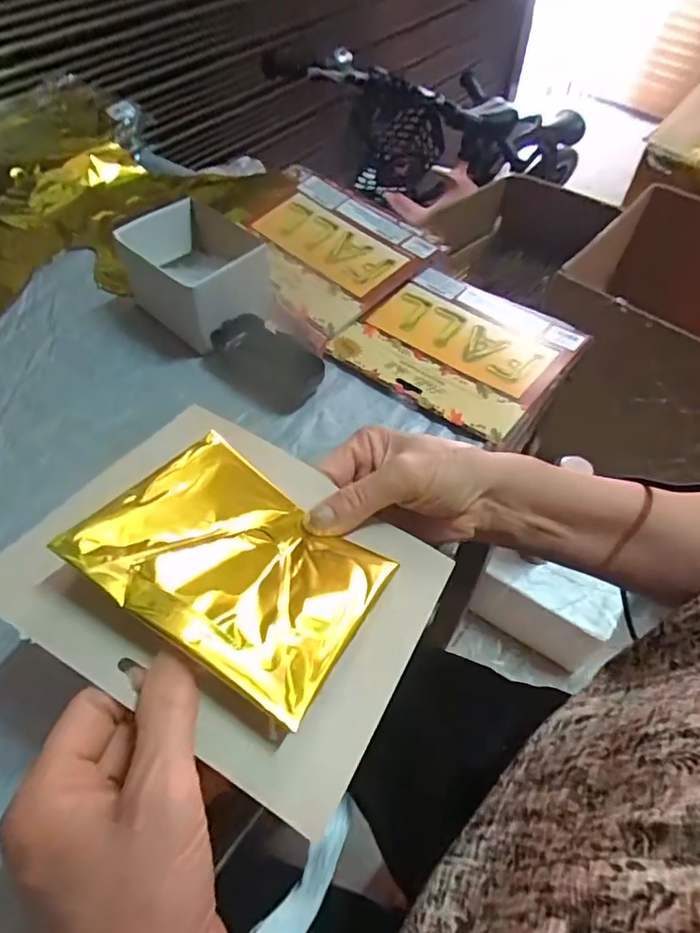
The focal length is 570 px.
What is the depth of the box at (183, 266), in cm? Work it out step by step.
Opposite edges: (146, 214), (209, 352)
Physical size ≈ 14.4 cm
Apparent size = √((209 − 146)² + (352 − 214)²) = 152 px
Depth = focal length × physical size ÷ apparent size = 570 × 14.4 ÷ 152 = 54.0 cm
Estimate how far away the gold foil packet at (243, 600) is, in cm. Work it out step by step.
Opposite edges: (57, 535), (303, 717)
Physical size ≈ 15.1 cm
Apparent size = √((303 − 57)² + (717 − 535)²) = 306 px
Depth = focal length × physical size ÷ apparent size = 570 × 15.1 ÷ 306 = 28.1 cm
